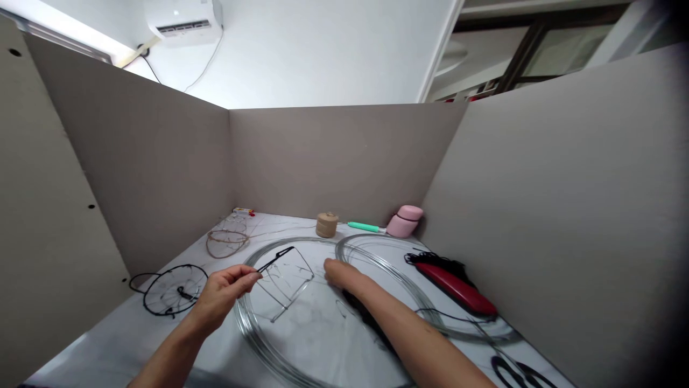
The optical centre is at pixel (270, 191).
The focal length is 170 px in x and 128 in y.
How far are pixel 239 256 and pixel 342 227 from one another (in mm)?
475

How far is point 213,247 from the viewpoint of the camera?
0.581 metres

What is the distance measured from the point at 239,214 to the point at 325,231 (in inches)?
16.46

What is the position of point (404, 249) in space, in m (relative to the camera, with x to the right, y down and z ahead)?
(0.471, 0.271, 0.600)

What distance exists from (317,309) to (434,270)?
1.188ft

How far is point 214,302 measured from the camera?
9.03 inches

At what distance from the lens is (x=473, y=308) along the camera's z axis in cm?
37.5

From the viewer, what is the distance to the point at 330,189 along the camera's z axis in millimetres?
1027

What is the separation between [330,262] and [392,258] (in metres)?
0.270

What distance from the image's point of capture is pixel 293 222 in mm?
786

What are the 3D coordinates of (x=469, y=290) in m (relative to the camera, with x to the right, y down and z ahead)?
(0.481, 0.318, 0.413)

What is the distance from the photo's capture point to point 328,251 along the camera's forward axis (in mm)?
568

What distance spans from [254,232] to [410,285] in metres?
0.506

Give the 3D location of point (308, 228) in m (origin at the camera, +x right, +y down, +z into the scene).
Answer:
(0.161, 0.210, 0.719)

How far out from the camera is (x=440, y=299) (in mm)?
411

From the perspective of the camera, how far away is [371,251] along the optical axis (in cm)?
57.9

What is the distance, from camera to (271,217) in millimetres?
844
